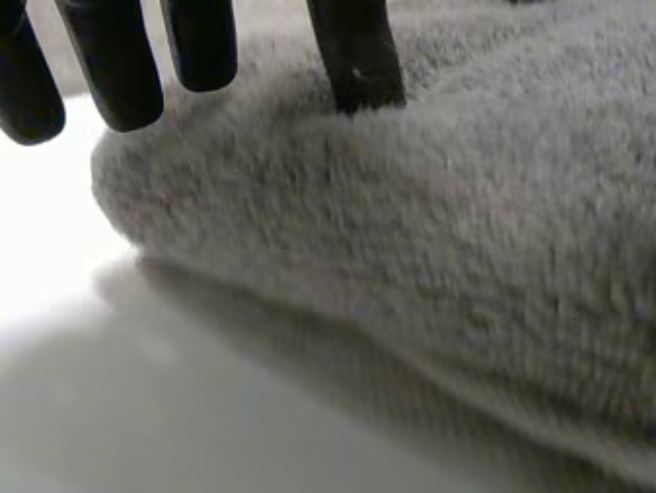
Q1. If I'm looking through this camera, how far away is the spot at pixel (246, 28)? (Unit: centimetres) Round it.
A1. 75 cm

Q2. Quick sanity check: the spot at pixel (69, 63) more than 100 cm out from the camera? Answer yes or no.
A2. no

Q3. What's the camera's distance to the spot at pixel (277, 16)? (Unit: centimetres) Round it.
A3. 77 cm

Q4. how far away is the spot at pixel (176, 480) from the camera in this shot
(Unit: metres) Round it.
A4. 0.22 m

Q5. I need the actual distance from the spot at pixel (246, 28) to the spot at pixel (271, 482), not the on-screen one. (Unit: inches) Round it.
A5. 24 in

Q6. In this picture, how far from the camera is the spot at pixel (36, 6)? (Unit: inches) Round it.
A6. 25 in

